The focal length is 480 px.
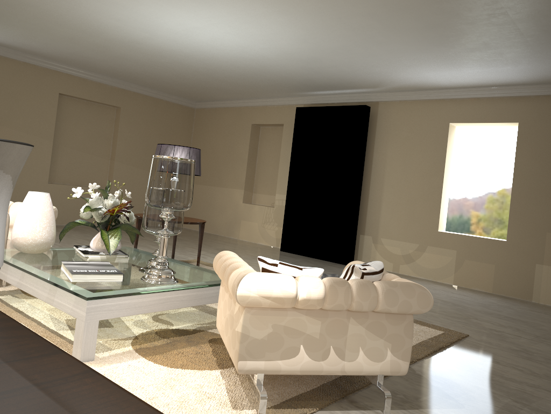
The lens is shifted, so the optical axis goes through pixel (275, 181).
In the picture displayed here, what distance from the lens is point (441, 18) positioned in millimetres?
3750

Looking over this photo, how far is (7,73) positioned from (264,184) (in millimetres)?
4074

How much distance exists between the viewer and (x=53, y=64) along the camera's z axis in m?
6.86

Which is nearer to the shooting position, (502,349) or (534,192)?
(502,349)

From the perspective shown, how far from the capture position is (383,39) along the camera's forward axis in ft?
14.4

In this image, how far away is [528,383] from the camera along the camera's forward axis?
257 centimetres

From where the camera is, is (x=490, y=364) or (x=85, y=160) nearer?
(x=490, y=364)

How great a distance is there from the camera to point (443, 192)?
19.3 ft

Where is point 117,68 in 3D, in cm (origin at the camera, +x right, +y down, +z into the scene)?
(-227, -162, 684)

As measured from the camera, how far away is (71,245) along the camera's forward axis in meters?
5.40

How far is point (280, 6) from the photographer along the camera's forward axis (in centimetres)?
387

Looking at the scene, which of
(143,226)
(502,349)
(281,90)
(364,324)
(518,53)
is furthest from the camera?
(281,90)

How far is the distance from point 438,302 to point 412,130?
2443mm

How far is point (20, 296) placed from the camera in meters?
3.08

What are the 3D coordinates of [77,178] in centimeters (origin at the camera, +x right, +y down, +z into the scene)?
(-310, -5, 745)

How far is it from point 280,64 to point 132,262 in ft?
9.62

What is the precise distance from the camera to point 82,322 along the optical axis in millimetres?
2137

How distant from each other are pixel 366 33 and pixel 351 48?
0.49 m

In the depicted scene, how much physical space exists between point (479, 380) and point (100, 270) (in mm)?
2098

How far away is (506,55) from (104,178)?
20.0 feet

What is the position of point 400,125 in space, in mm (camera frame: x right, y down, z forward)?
(1648, -730, 6277)

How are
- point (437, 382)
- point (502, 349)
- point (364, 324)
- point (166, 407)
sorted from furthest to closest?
point (502, 349), point (437, 382), point (364, 324), point (166, 407)

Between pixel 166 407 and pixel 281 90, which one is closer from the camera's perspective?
pixel 166 407
